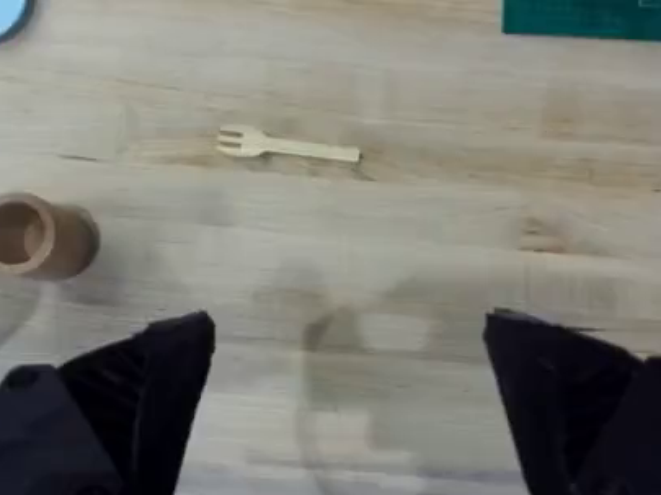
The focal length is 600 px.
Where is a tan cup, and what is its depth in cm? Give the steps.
Location: (35, 234)
Opposite edges: (25, 276), (46, 201)
Size in pixels = √((46 − 25)² + (276 − 201)²) = 78 px
True size ≈ 5.4 cm
Depth = focal length × true size ÷ size in pixels = 600 × 5.4 ÷ 78 = 41.5 cm
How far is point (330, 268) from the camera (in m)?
0.472
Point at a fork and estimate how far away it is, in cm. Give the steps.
Location: (245, 141)
Opposite edges: (217, 139), (338, 145)
Size in pixels = √((338 − 217)² + (145 − 139)²) = 121 px
True size ≈ 9.6 cm
Depth = focal length × true size ÷ size in pixels = 600 × 9.6 ÷ 121 = 47.6 cm
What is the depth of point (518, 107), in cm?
48.2
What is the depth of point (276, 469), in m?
0.463
